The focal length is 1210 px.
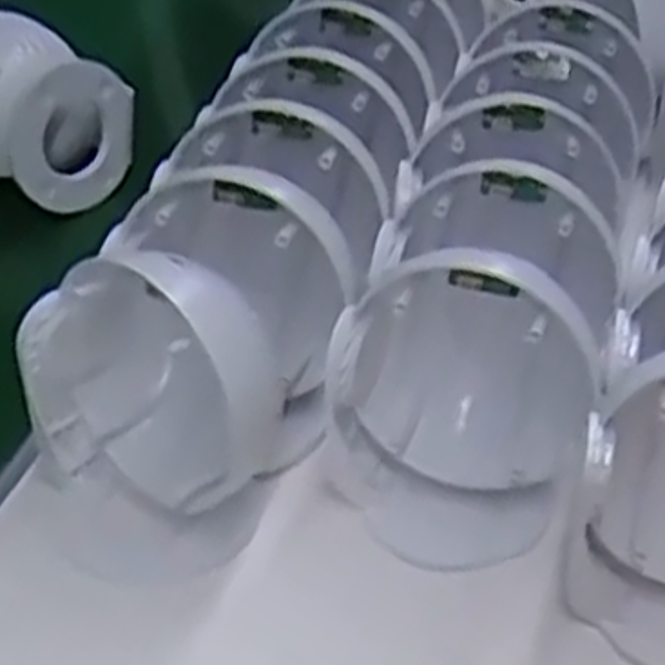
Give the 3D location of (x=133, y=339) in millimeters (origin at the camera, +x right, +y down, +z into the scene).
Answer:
(-84, 4, 527)

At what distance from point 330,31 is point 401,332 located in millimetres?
196

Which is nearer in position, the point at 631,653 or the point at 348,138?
the point at 631,653

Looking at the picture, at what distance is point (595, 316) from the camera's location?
54.0cm

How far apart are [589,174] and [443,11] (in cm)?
16.4

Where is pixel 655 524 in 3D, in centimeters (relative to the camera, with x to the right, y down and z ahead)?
(13.9, 8.3, 51.0)

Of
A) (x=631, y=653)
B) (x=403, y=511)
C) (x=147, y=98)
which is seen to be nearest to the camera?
(x=631, y=653)

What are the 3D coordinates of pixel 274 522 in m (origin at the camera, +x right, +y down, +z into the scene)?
(-0.025, 0.085, 0.540)

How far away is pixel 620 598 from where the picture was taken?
484mm

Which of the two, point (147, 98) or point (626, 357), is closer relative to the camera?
point (626, 357)

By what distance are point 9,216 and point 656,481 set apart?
0.429 m

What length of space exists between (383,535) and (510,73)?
26.1cm

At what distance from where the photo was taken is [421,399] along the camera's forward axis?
1.820 ft

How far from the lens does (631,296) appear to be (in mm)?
525

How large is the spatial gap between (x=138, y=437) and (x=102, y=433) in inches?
0.65

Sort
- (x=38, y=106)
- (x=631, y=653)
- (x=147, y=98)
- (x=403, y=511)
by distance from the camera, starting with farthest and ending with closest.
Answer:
(x=147, y=98) > (x=38, y=106) > (x=403, y=511) > (x=631, y=653)

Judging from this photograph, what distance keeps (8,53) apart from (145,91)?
82.6 cm

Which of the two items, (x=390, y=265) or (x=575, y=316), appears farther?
(x=390, y=265)

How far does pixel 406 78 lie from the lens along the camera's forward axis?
638 millimetres

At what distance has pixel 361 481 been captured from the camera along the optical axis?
0.541 meters

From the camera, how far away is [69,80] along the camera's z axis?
704 mm

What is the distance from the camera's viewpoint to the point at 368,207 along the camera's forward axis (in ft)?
1.908

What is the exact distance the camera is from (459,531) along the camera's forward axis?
527 millimetres
